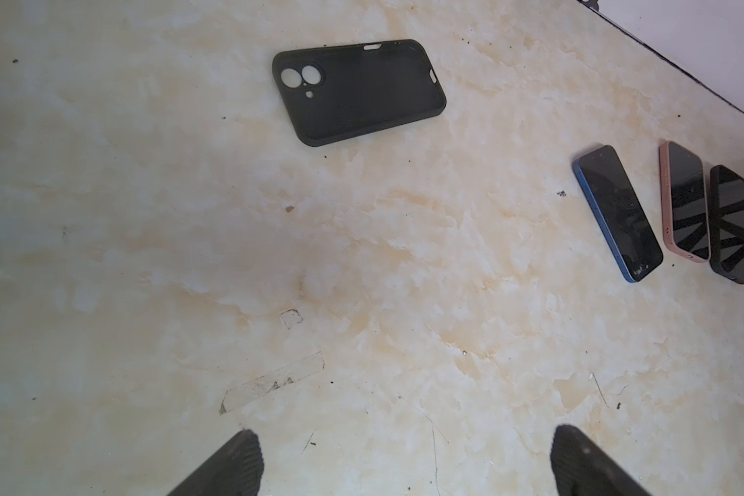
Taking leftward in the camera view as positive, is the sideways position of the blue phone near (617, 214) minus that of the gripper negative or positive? negative
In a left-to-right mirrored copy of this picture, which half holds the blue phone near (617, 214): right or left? left
